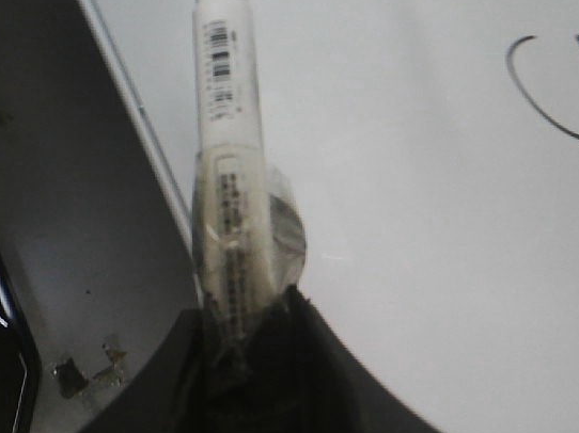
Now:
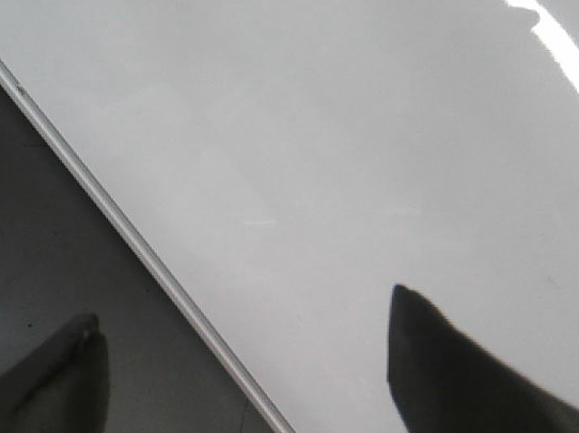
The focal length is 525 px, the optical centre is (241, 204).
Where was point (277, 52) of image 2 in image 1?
[442, 170]
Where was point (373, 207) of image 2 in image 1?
[503, 381]
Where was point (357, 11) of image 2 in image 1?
[564, 161]
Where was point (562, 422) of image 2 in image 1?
on the gripper
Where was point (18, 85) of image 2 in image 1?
[144, 102]
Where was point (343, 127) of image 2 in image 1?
[497, 281]
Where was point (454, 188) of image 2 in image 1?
out of view
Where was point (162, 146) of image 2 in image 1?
hidden
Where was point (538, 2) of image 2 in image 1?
out of view
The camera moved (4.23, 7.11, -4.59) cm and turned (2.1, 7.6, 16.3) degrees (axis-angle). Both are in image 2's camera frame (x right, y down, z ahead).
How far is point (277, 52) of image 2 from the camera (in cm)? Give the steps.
In image 1: (442, 170)
Lens distortion: small
With the camera's turn undone = (442, 170) rotated by (-2.1, -7.6, -16.3) degrees = (352, 147)
Disparity in y = 147 - 52 = 95 px
Pixels from centre = 147 - 204 = -57 px
Depth = (focal length * move down - pixels from centre * move ahead) / disparity = (525 * 7.11 - (-57) * (-4.59)) / 95 = (3732.75 - 261.63) / 95 = 3471.12 / 95 = 36.5 cm
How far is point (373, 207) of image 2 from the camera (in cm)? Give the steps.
In image 1: (503, 381)
Lens distortion: small
With the camera's turn undone = (503, 381) rotated by (-2.1, -7.6, -16.3) degrees = (463, 324)
Disparity in y = 324 - 207 = 117 px
Pixels from centre = 324 - 204 = 120 px
Depth = (focal length * move down - pixels from centre * move ahead) / disparity = (525 * 7.11 - 120 * (-4.59)) / 117 = (3732.75 - (-550.8)) / 117 = 4283.55 / 117 = 36.6 cm
